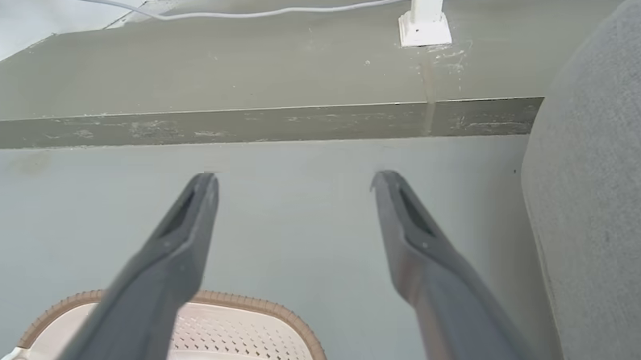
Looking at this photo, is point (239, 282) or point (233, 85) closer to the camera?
point (239, 282)

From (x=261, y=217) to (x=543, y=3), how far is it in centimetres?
54.4

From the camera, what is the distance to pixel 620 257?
252 mm

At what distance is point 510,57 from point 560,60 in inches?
2.42

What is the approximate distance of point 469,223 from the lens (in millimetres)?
506

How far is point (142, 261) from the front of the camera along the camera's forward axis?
7.6 cm

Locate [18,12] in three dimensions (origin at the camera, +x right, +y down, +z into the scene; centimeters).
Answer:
(-59.3, -32.9, 69.4)

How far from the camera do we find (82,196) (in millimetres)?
599

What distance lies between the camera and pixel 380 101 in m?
0.543

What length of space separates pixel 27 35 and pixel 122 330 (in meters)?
0.935

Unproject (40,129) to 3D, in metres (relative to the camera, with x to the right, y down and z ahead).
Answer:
(-0.481, -0.086, 0.629)

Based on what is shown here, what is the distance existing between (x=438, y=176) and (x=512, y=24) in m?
0.270

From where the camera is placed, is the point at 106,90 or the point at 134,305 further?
the point at 106,90

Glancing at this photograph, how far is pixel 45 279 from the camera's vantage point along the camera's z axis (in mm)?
525

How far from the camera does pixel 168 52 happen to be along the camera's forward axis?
0.671m

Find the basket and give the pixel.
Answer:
(249,340)

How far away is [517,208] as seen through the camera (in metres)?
0.510

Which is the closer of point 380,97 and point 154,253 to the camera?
point 154,253
